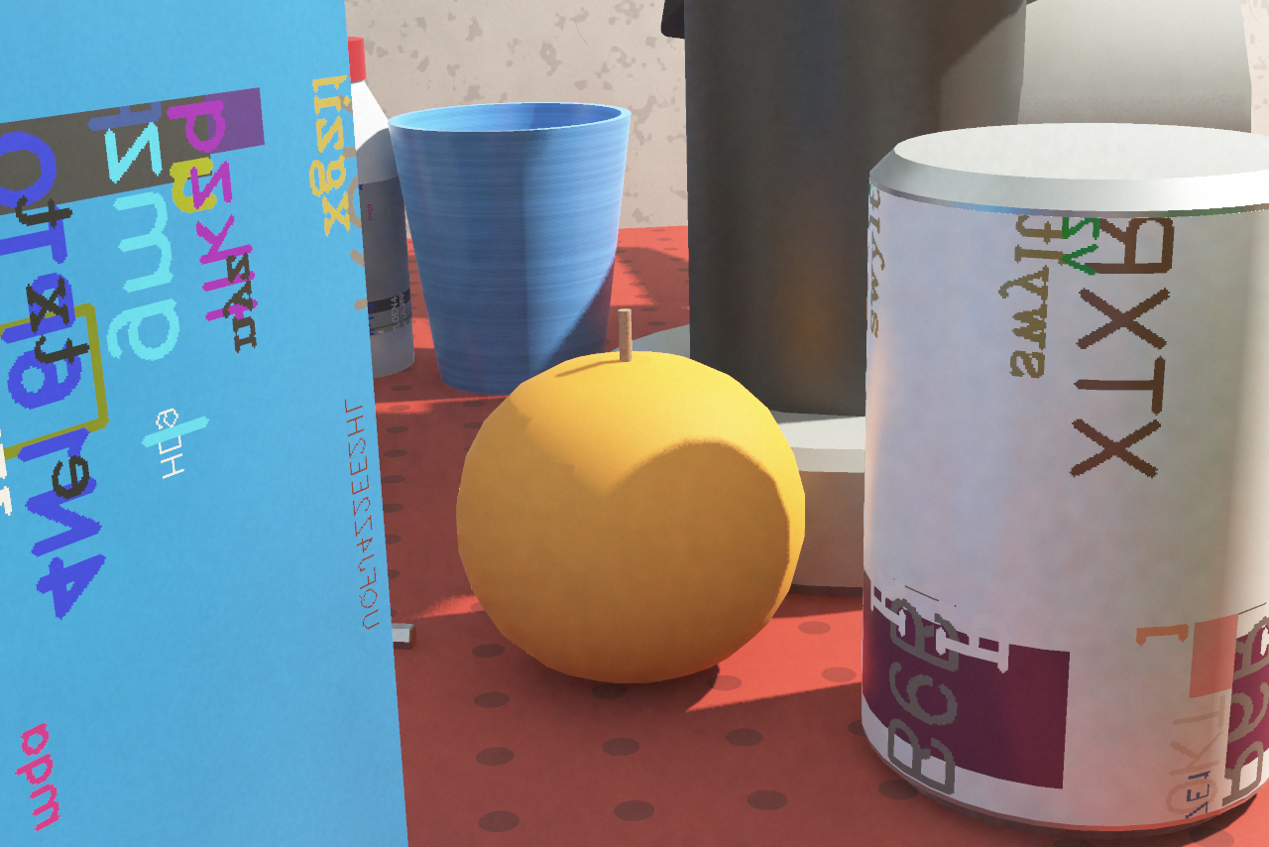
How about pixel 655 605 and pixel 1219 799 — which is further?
pixel 655 605

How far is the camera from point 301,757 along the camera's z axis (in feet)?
0.659

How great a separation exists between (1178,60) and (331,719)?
0.284 m

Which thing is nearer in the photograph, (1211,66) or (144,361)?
(144,361)

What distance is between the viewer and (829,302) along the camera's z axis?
38.6cm

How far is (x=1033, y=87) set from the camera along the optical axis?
1.309 feet

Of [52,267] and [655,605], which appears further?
[655,605]

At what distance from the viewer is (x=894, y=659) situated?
289 millimetres

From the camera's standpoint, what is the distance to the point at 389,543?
1.376ft

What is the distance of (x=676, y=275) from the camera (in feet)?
2.341

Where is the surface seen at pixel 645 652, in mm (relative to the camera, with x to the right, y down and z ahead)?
(2, 43, 316)

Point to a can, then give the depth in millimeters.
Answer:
(1070, 474), 258 millimeters

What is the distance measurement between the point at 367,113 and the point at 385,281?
0.182 ft

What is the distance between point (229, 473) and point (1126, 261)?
0.135 m

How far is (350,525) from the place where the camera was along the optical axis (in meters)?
0.202

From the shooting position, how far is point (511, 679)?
34.3cm

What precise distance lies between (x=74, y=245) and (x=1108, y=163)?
0.164 m

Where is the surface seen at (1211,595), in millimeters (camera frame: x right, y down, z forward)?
(91, 27, 264)
